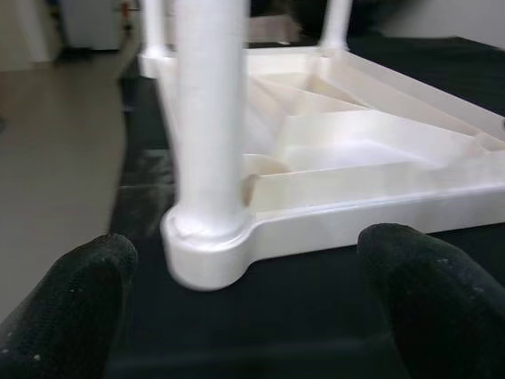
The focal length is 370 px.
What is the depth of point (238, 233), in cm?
21.5
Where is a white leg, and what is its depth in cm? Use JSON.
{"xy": [148, 8], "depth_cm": 55.8}
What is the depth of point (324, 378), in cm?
19.4
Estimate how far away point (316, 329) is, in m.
0.213
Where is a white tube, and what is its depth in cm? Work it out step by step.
Location: (338, 15)
Edges: (325, 17), (348, 19)
Apparent size = sqrt((348 - 325)**2 + (19 - 17)**2) = 23 px
Physical size ~ 3.9 cm
Distance from the camera = focal length * physical size / apparent size = 370 * 3.9 / 23 = 62.7 cm
